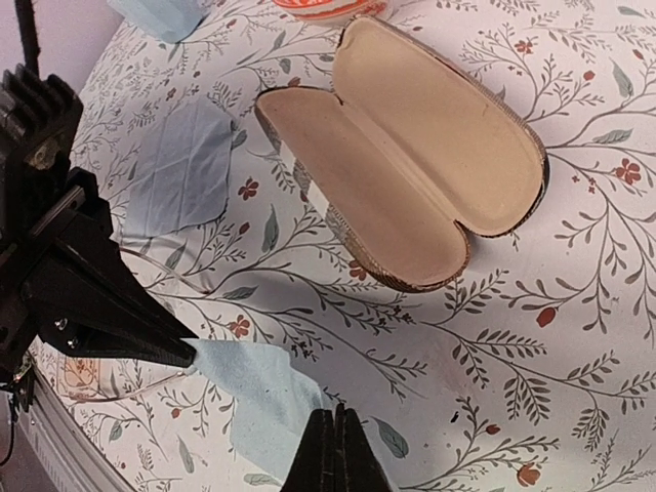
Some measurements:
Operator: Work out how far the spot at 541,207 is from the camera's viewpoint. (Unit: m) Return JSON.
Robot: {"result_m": 0.158}
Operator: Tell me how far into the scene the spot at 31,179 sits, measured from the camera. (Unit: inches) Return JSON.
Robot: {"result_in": 3.3}
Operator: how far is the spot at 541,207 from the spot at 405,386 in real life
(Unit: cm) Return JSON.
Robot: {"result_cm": 11.6}
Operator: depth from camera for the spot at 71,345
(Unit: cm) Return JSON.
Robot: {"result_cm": 13.6}
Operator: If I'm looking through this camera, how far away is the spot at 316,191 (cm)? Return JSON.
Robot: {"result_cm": 15.8}
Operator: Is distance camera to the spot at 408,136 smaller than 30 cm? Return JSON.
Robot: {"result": true}
